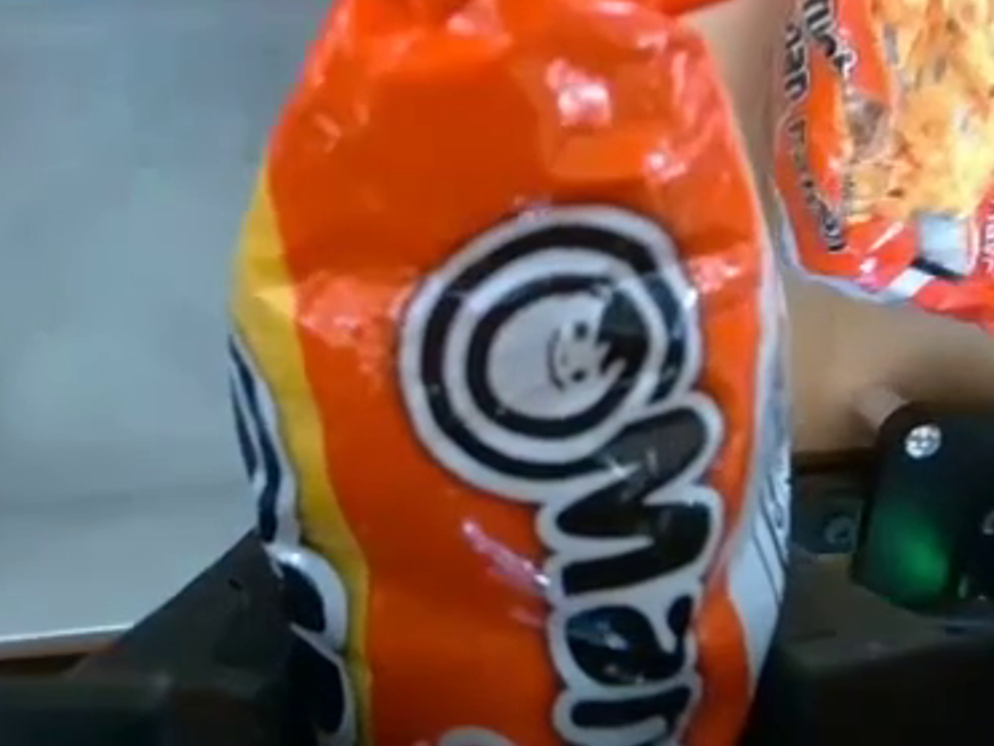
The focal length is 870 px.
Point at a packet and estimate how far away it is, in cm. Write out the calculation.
Location: (511, 391)
Opposite edges: (231, 348), (781, 348)
Apparent size = 781 − 231 = 550 px
True size ≈ 3.9 cm
Distance = focal length × true size ÷ apparent size = 870 × 3.9 ÷ 550 = 6.2 cm
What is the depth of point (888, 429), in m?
0.24
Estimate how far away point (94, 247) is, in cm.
21.4
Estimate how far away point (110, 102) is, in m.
0.20
